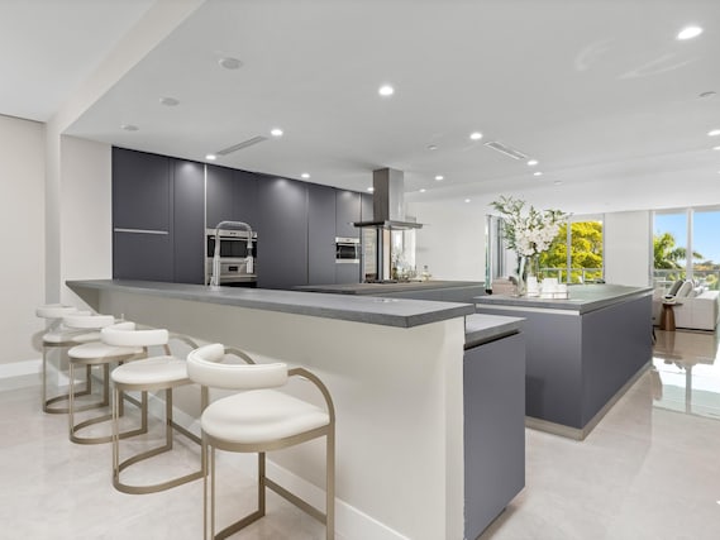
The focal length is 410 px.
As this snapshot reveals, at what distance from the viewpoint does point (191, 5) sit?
1.99 meters

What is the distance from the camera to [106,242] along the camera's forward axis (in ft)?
13.4

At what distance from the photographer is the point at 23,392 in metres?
3.63

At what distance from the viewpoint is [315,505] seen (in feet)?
6.29

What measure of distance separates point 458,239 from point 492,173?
4278 millimetres

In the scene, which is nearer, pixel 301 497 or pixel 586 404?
pixel 301 497

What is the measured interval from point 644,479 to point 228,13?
3.20 meters

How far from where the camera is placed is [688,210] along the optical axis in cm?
1066

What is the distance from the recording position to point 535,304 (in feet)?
9.75

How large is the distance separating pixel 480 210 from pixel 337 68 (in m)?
8.41

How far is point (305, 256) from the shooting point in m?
6.06

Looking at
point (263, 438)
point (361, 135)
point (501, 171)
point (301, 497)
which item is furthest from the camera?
point (501, 171)

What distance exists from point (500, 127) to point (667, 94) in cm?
117

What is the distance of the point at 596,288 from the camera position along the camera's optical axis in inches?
171

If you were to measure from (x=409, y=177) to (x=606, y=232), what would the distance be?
8.34 meters

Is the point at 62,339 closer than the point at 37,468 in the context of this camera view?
No

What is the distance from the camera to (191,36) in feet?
7.08

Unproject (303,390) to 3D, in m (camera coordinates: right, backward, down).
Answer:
(-0.28, -2.00, 0.58)

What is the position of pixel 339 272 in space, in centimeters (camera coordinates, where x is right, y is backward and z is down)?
(-33, -664, 4)

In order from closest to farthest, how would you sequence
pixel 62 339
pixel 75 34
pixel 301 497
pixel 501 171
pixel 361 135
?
pixel 301 497, pixel 75 34, pixel 62 339, pixel 361 135, pixel 501 171

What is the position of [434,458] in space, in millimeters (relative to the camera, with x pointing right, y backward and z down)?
(267, -1512, 681)

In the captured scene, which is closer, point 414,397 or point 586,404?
point 414,397

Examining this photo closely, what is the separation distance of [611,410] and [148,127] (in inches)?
178
